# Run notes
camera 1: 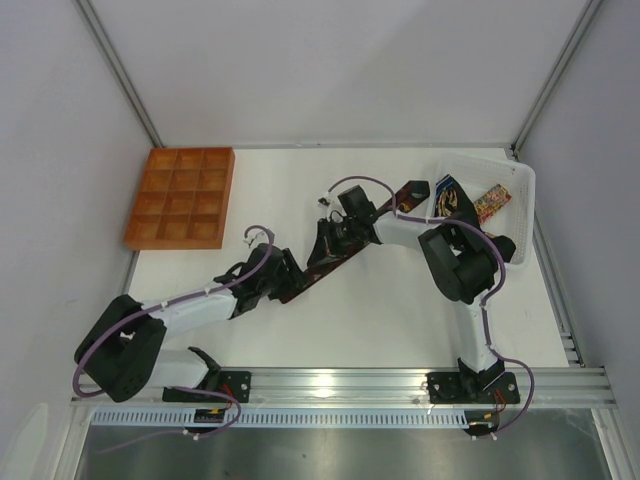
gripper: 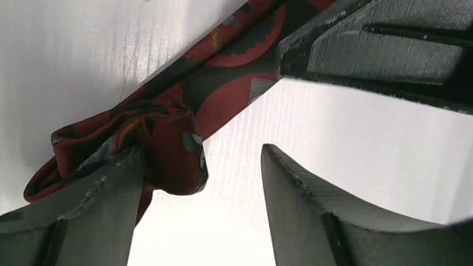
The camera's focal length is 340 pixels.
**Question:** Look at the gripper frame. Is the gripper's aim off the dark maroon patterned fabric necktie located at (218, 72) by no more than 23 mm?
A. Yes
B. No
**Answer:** A. Yes

